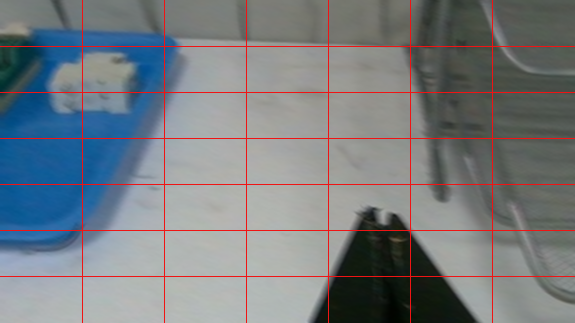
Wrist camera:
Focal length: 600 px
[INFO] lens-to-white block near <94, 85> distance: 58.6 centimeters
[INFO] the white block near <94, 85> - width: 8.4 centimeters
